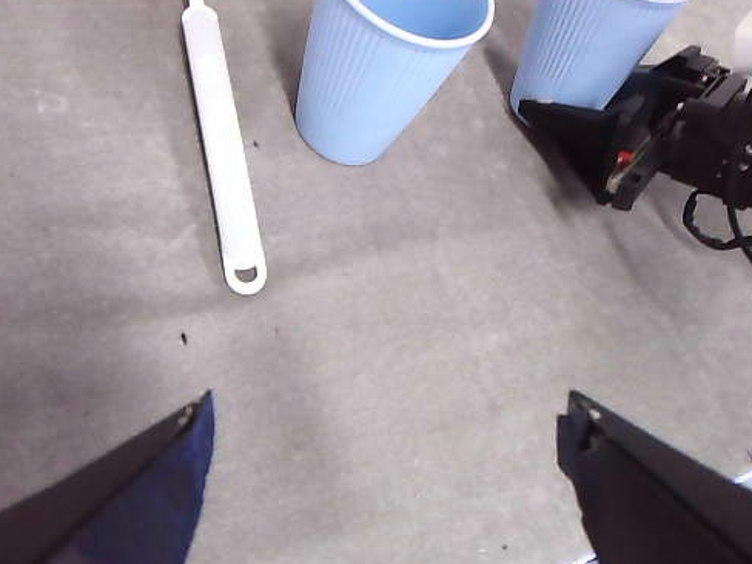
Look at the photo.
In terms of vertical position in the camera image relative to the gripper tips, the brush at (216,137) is further up.
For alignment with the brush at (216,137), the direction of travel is left.
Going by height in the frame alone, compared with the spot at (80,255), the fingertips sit lower.
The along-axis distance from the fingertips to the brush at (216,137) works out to 24 centimeters.
